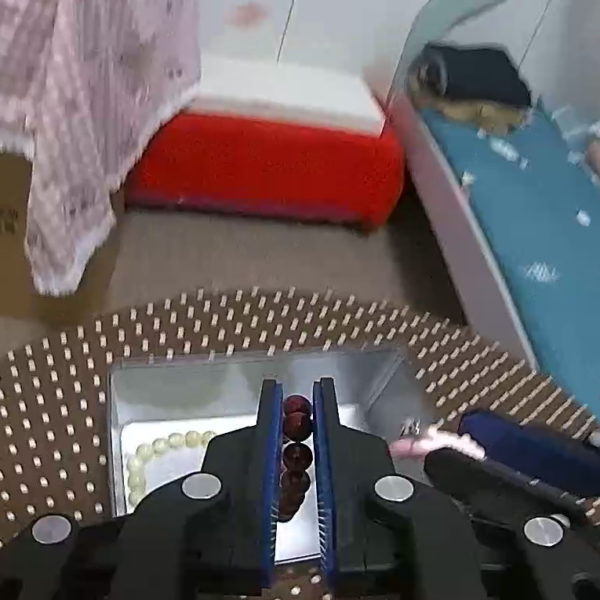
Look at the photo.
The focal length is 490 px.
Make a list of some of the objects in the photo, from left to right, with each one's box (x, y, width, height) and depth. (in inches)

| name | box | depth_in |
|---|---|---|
| red storage box | [125, 111, 280, 119] | 48.9 |
| pale green bead bracelet | [125, 430, 91, 77] | 9.1 |
| pink hair clip | [389, 422, 97, 39] | 6.0 |
| dark folded clothing | [411, 44, 122, 65] | 47.7 |

